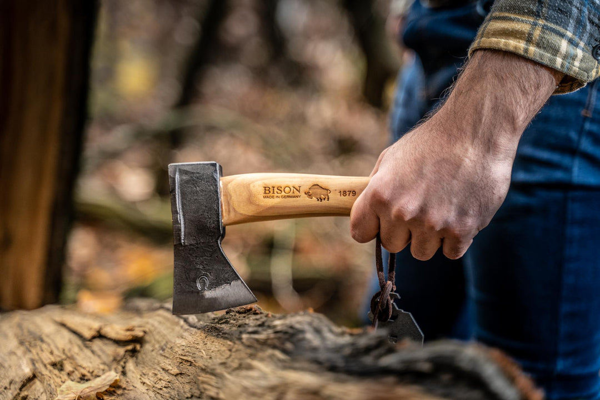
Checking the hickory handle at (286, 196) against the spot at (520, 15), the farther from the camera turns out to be the hickory handle at (286, 196).
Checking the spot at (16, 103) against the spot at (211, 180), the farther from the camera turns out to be the spot at (16, 103).
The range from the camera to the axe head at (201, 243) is 49.4 cm.
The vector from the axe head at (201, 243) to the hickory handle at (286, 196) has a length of 8.6 cm.
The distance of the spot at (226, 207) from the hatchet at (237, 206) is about 0.9 cm.
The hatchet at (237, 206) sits 50.9 cm from the camera.
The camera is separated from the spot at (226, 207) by 50.9 cm.
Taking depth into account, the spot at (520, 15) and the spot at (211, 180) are 27.5 cm apart.
